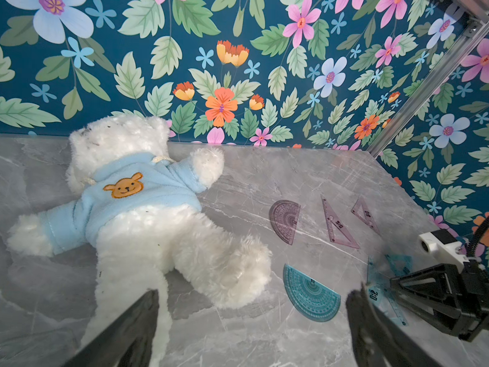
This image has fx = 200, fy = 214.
1. Along the approach vector, what's the offset from the TCP to the plush toy at (135, 213)?
A: 12 cm
B: 4 cm
C: 7 cm
A
2. Is the gripper going to be short of the purple ruler at (332, 220) even after moving 50 cm in the direction it points?
A: No
B: Yes
A
3. how far left or right do the fingers have to go to be in line with the plush toy at (135, 213)
A: right: 13 cm
B: left: 13 cm
B
4. The purple ruler at (332, 220) sideways from the fingers: how far?
A: right: 16 cm
B: left: 16 cm
A
